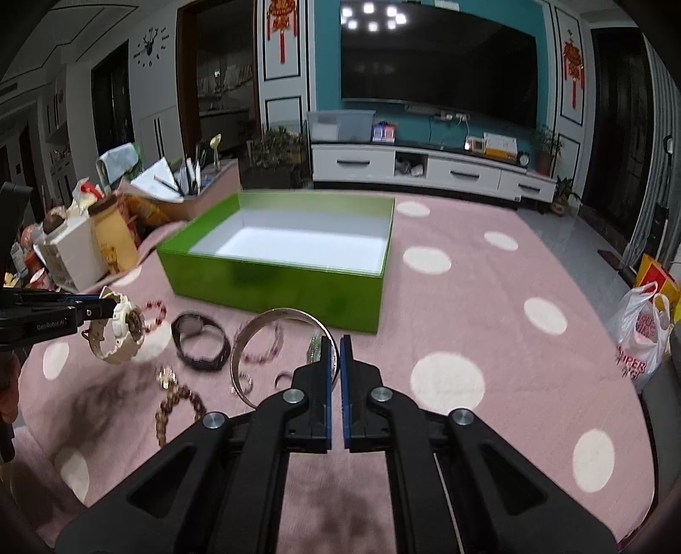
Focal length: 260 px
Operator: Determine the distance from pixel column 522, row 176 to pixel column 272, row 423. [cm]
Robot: 226.0 cm.
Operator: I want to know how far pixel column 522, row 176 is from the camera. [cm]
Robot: 156.4 cm.
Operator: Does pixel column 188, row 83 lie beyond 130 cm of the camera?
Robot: Yes.
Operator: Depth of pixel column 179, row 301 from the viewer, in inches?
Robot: 12.0 in.
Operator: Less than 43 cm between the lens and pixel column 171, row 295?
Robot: Yes.
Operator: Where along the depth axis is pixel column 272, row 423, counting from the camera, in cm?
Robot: 6.5 cm.
